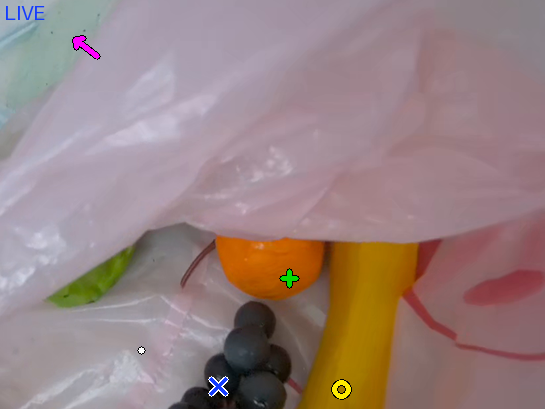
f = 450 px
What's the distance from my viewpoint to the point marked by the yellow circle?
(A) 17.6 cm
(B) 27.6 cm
(A)
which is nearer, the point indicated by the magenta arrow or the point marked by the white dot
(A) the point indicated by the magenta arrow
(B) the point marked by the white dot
(B)
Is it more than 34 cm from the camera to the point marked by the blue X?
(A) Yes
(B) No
(B)
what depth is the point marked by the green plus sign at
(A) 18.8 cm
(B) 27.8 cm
(A)
